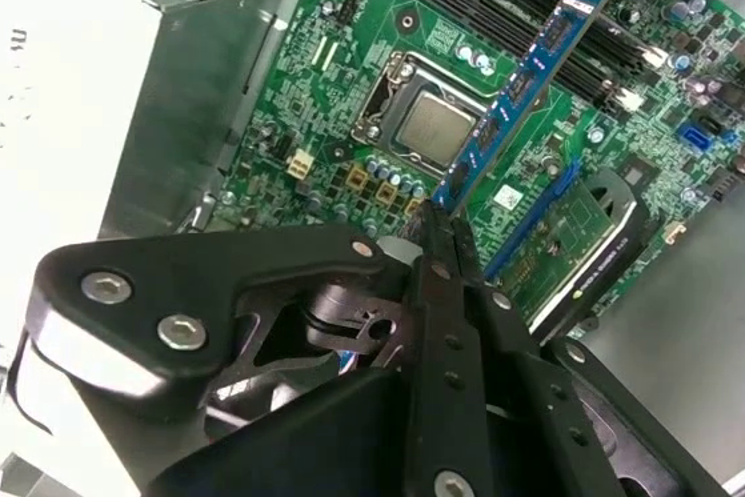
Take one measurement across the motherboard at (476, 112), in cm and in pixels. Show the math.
True size ≈ 25.0 cm
Endpoints: (280, 46), (726, 196)
Size in pixels = √((726 − 280)² + (196 − 46)²) = 471 px
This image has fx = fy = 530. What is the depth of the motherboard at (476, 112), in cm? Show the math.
Depth = focal length × true size / size in pixels = 530 × 25.0 / 471 = 28.1 cm
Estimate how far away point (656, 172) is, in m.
0.288
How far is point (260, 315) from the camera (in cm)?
9.8
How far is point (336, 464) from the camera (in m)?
0.070
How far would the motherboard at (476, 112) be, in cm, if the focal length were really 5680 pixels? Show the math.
Depth = focal length × true size / size in pixels = 5680 × 25.0 / 471 = 301.5 cm
